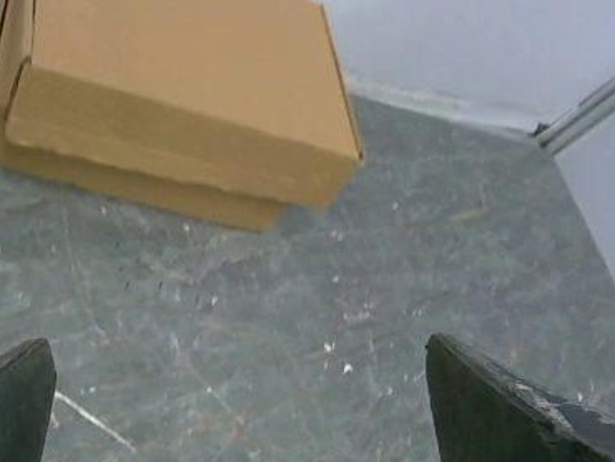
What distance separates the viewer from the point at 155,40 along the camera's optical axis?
45.4 cm

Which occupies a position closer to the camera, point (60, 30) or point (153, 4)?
point (60, 30)

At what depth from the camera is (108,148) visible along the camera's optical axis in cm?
44.8

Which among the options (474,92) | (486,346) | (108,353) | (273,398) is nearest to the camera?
(108,353)

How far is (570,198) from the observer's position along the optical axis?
0.971 m

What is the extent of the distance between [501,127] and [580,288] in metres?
0.258

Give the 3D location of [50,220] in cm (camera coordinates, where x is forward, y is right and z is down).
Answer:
(47.5, -19.4, -0.8)

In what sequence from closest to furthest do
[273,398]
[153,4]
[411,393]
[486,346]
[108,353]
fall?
1. [108,353]
2. [153,4]
3. [273,398]
4. [411,393]
5. [486,346]

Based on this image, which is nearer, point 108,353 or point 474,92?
point 108,353

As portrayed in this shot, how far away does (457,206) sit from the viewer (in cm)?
79.3

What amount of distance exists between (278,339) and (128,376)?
0.137 m

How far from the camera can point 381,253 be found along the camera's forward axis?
66.9 cm

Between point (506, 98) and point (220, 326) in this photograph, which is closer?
point (220, 326)

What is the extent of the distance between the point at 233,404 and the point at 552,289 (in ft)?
1.596

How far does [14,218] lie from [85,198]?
0.062 metres

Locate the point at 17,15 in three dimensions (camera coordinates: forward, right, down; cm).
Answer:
(42.7, -19.6, -14.6)

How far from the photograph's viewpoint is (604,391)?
759 millimetres

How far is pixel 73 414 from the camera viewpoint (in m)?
0.408

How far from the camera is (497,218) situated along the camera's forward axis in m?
0.829

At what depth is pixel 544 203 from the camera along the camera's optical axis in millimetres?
917

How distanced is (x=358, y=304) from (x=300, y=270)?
66 mm

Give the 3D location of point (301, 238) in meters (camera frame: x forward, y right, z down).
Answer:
(0.616, -0.007, 0.007)

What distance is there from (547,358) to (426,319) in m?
0.175
